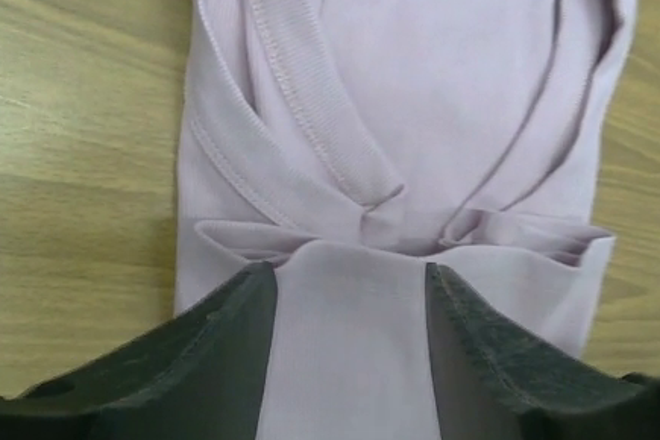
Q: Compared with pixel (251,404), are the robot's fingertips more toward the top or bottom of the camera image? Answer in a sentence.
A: The robot's fingertips are nearer the top of the camera image than pixel (251,404).
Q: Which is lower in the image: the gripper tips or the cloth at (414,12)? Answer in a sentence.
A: In the image, the gripper tips appear lower than the cloth at (414,12).
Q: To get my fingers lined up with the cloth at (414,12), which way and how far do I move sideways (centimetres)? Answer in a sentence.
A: The lateral offset of the cloth at (414,12) from the gripper fingertips is 2.5 centimetres to the right.
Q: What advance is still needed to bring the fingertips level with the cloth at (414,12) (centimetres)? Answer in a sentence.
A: Ignoring sideways offset, the cloth at (414,12) is ahead of the fingertips along the gripper's axis by 15.2 centimetres.
